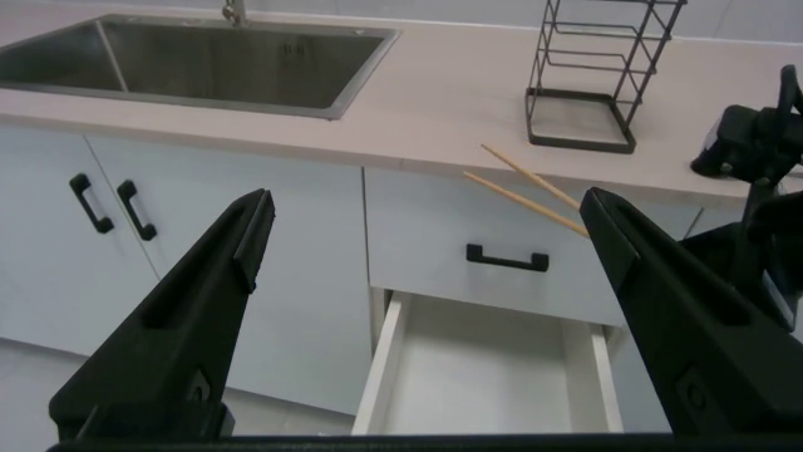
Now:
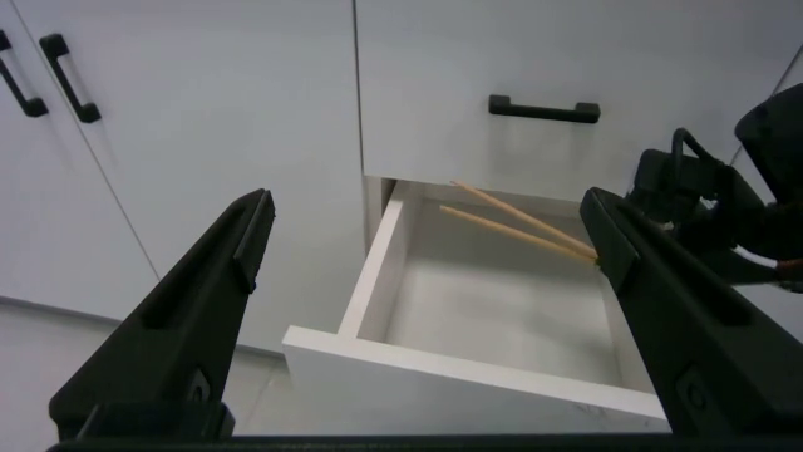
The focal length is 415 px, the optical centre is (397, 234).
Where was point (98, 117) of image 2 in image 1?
[155, 234]
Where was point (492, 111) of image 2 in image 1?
[469, 257]
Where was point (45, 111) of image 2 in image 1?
[112, 227]
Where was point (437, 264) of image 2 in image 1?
[429, 340]
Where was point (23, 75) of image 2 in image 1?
[97, 203]
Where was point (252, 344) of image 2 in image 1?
[273, 395]
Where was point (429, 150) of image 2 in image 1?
[421, 274]
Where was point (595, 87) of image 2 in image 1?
[546, 245]
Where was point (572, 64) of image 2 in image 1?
[529, 230]
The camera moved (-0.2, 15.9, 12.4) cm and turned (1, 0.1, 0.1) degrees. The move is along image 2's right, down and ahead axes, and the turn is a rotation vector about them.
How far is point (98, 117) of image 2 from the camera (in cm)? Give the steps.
Same point in image 1: (155, 234)
Lens distortion: small
Corrected for the turn = (155, 234) rotated by (-1, -0.1, -0.1) degrees = (154, 242)
Parallax in y = 242 - 117 = 125 px
Pixels from centre = 242 - 234 = 8 px
Depth = (focal length * move down - pixels from centre * move ahead) / parallax = (415 * 15.9 - 8 * 12.4) / 125 = (6598.5 - 99.2) / 125 = 6499.3 / 125 = 52.0 cm
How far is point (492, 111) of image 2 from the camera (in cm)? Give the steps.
Same point in image 1: (469, 257)
Lens distortion: small
Corrected for the turn = (469, 257) rotated by (-1, -0.1, -0.1) degrees = (468, 264)
Parallax in y = 264 - 111 = 153 px
Pixels from centre = 264 - 234 = 30 px
Depth = (focal length * move down - pixels from centre * move ahead) / parallax = (415 * 15.9 - 30 * 12.4) / 153 = (6598.5 - 372) / 153 = 6226.5 / 153 = 40.7 cm
